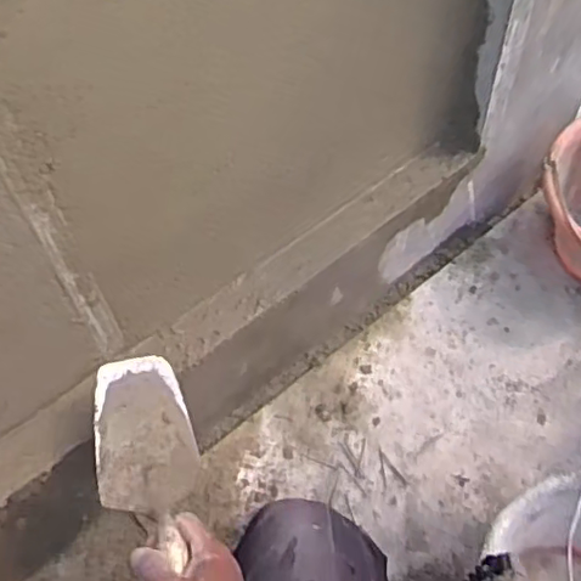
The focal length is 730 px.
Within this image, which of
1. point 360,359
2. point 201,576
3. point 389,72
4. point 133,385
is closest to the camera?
point 201,576

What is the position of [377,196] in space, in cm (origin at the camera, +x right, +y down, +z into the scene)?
(9.9, -10.8, 83.8)

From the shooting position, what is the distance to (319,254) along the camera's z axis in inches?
31.67

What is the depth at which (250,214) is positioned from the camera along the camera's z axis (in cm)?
77.8

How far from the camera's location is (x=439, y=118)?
81.2 cm

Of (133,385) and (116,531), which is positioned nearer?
(133,385)

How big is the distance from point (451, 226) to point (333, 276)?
0.220m

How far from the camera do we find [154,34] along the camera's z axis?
1.717 feet

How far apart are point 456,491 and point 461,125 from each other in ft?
1.406

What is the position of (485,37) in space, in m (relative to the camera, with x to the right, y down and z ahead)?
(0.201, -0.262, 0.751)

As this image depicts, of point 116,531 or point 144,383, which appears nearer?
point 144,383

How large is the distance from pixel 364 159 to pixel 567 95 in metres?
0.291

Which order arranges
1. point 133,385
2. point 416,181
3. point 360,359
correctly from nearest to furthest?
point 133,385
point 416,181
point 360,359

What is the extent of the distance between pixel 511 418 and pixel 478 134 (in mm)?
348

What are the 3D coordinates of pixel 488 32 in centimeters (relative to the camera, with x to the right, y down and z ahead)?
(20.2, -26.5, 74.6)

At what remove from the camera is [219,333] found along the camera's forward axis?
0.767 m

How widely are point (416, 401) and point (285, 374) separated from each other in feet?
0.545

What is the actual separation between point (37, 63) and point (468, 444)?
660 mm

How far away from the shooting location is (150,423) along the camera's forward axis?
2.172ft

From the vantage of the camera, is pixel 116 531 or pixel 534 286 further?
pixel 534 286

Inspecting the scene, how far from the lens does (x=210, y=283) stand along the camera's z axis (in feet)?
2.567

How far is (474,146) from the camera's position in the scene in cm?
85.3

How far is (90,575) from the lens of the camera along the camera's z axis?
83.5 cm
